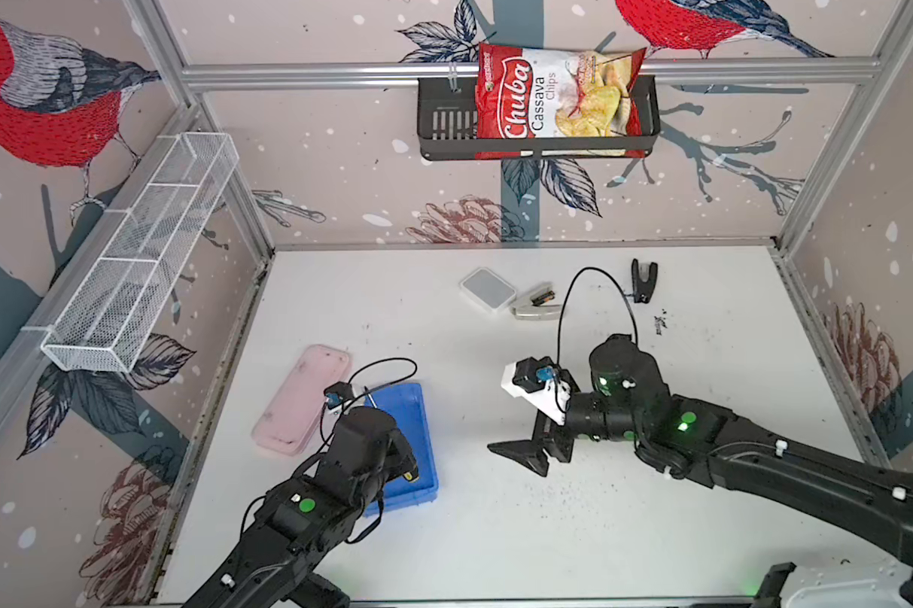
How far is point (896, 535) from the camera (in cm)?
44.1
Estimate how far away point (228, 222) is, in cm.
116.0
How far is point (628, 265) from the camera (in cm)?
118.6
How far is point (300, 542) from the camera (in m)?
0.531
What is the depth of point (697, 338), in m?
1.074
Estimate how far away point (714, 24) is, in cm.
91.7
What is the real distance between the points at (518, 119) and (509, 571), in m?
0.702
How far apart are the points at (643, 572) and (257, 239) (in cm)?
100.7
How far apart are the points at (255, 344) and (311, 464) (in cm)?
55.8
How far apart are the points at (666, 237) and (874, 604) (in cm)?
86.7
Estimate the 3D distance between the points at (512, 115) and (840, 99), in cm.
61.7
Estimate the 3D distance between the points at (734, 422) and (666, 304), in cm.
58.4
